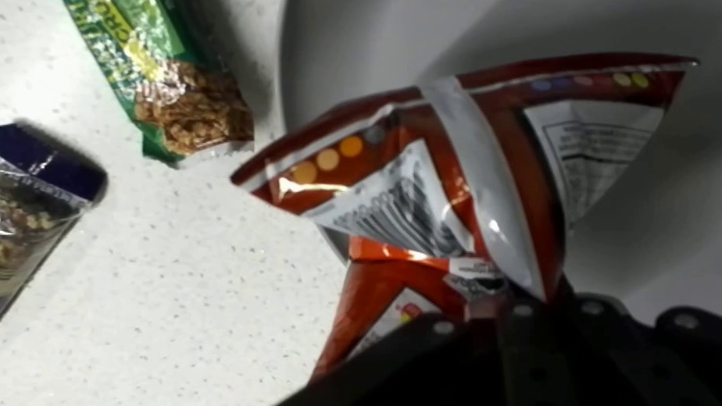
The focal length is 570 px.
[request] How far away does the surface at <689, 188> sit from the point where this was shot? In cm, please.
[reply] Around 22.8 cm.
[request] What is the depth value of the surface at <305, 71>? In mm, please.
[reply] It's about 226 mm away.
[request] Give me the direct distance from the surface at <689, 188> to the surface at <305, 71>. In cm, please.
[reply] It comes to 16.5 cm.
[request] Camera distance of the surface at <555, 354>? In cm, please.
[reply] Its depth is about 10.0 cm.
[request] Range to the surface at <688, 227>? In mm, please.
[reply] The camera is 237 mm from the surface at <688, 227>.
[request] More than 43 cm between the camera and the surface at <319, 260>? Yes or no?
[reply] No.
